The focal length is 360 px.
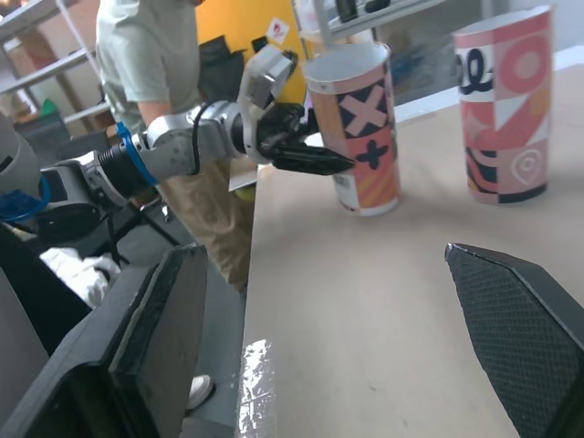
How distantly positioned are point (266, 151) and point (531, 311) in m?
0.315

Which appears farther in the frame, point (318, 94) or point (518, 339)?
point (318, 94)

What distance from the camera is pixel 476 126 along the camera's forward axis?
0.951ft

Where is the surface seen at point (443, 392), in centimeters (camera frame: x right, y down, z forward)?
(7.7, 8.6, 17.7)

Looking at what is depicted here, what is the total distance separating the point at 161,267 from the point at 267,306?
0.684 ft

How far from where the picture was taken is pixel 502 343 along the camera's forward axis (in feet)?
0.253

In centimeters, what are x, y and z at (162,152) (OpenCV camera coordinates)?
(-14.1, -7.6, 39.4)

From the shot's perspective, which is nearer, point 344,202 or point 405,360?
point 405,360

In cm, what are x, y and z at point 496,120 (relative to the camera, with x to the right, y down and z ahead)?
(16.4, -8.0, 28.0)

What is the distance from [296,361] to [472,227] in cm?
17.4

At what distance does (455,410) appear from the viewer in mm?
168

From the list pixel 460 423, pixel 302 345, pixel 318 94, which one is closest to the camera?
pixel 460 423

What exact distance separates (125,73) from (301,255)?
830 mm

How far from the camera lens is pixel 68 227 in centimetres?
36.4

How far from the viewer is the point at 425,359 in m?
0.195

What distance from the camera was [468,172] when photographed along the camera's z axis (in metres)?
0.318

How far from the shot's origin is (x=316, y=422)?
18.6 centimetres

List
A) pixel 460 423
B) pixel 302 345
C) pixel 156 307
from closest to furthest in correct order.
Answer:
pixel 156 307 < pixel 460 423 < pixel 302 345

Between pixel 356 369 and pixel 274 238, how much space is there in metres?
0.179

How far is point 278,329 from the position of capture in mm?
251

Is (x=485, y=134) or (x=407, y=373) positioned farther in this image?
(x=485, y=134)

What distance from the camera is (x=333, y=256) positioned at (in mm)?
304

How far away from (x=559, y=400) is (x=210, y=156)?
0.392m
